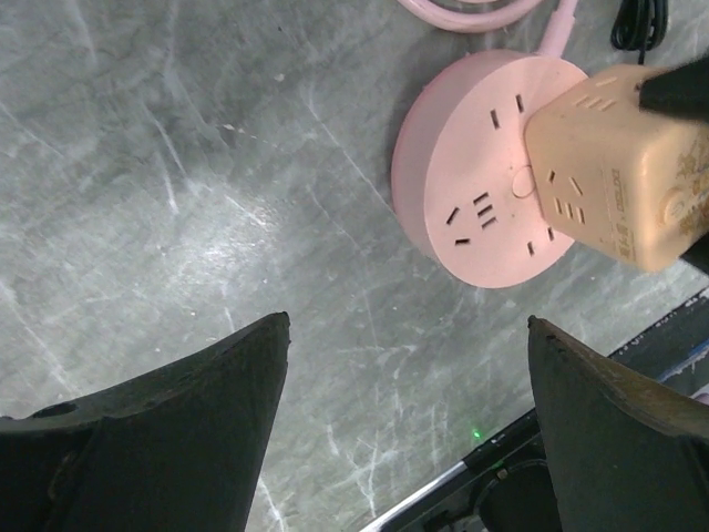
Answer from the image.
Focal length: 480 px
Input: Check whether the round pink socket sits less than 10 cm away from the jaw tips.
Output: yes
